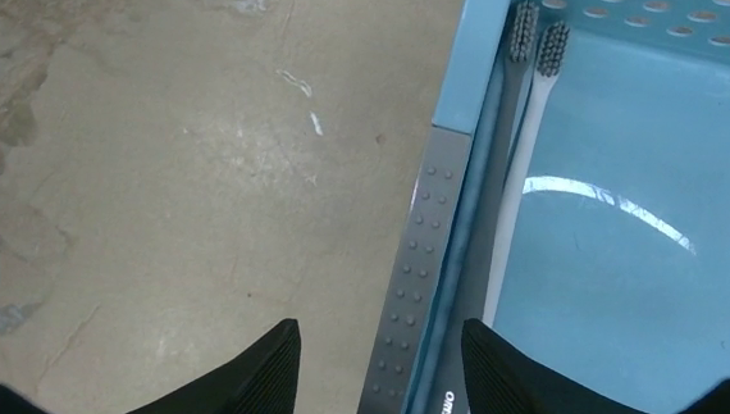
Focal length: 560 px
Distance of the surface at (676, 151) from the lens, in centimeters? 20.6 cm
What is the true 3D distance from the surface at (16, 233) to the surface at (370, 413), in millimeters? 187 mm
